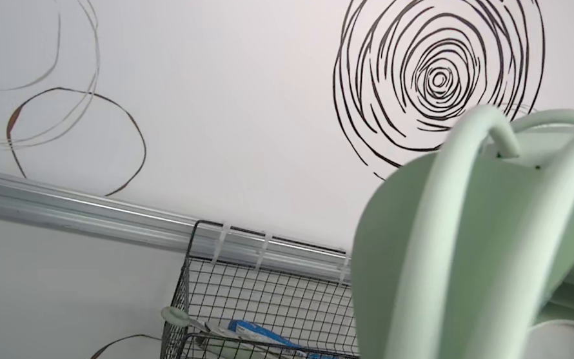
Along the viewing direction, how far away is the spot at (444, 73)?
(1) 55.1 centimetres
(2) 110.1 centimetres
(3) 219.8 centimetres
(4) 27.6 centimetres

(1) 55.1 centimetres

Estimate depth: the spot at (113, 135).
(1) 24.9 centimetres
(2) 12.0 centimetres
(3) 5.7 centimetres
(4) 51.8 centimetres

(4) 51.8 centimetres

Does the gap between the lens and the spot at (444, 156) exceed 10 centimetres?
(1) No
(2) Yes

(1) No

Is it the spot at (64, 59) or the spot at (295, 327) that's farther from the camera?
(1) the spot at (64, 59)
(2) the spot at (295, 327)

(2) the spot at (295, 327)

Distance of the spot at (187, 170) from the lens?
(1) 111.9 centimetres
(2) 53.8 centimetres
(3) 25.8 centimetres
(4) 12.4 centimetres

(2) 53.8 centimetres

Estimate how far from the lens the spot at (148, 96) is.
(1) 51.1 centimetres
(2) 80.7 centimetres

(1) 51.1 centimetres

